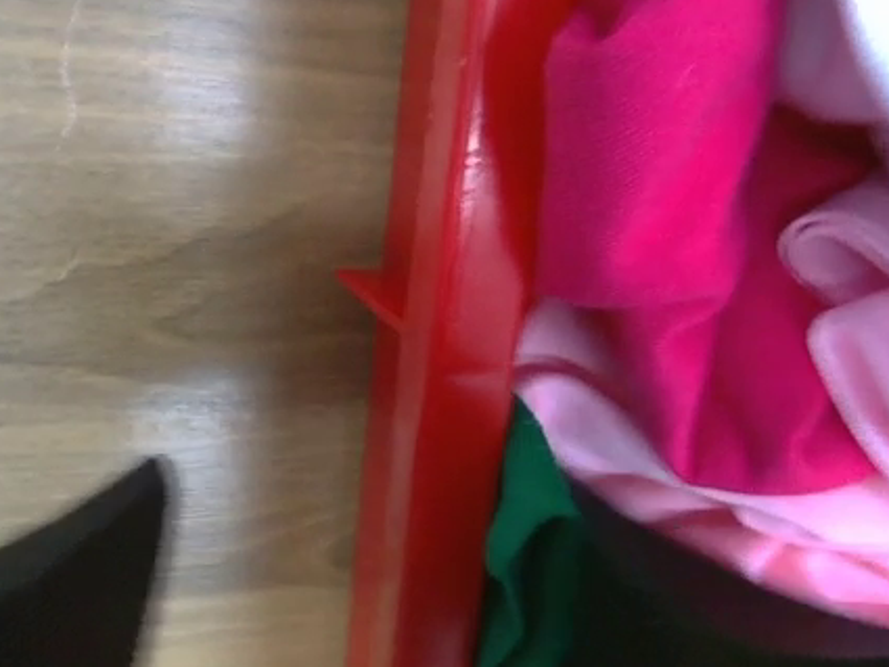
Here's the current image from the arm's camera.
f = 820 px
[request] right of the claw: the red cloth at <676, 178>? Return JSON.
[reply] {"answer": true}
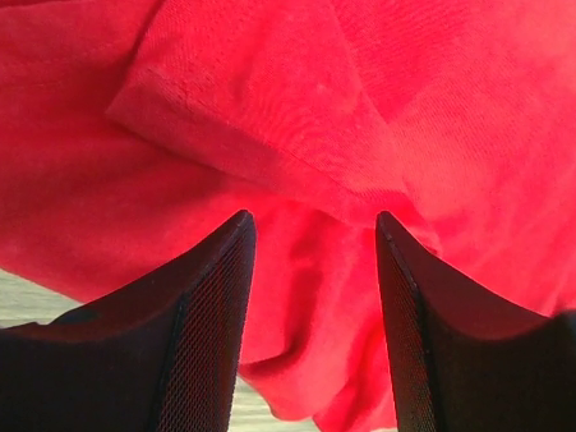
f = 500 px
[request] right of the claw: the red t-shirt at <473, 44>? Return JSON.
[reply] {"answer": true}
